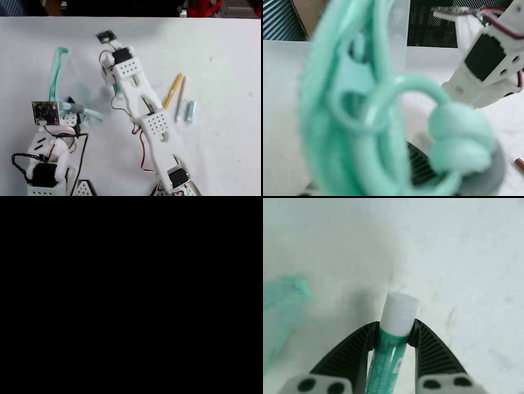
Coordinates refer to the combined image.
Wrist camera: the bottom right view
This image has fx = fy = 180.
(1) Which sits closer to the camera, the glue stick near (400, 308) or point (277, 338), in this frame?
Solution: The glue stick near (400, 308)
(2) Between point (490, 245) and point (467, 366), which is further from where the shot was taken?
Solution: Point (467, 366)
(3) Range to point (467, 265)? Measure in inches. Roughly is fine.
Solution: About 6 inches
